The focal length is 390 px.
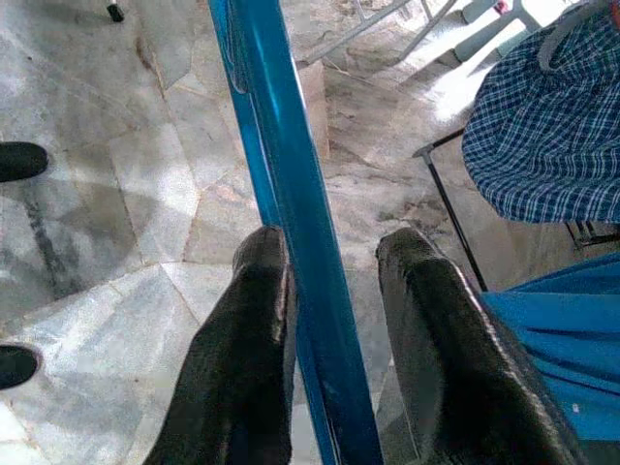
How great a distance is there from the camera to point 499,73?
0.702m

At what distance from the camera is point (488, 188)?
62.8 centimetres

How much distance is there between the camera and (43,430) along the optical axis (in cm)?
61.8

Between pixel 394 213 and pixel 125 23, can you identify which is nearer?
pixel 125 23

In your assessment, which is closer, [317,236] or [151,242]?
[317,236]

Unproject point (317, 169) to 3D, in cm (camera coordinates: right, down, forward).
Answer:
(0.2, -1.3, 9.0)

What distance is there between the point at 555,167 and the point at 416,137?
2.203 feet

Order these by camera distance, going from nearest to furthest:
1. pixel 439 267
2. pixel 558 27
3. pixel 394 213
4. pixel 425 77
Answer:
1. pixel 439 267
2. pixel 558 27
3. pixel 394 213
4. pixel 425 77

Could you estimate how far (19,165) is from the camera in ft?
2.132

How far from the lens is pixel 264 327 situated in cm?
6.3

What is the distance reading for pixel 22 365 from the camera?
23.91 inches

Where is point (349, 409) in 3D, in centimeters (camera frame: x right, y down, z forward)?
(0.9, 4.3, 9.3)

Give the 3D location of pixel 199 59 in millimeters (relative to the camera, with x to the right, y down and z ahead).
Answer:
(-256, -389, 901)

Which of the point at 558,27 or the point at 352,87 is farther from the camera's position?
the point at 352,87

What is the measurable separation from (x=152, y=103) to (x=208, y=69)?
0.167 m

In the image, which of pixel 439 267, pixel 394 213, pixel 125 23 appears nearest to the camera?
pixel 439 267

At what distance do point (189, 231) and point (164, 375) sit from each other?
0.275 metres

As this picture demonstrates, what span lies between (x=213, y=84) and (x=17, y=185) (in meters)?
0.445

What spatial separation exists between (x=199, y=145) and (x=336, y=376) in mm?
825

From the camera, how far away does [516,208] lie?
0.580 m

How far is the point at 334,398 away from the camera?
0.093 m

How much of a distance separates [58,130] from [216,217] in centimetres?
32.8

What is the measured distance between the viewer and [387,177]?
43.57 inches
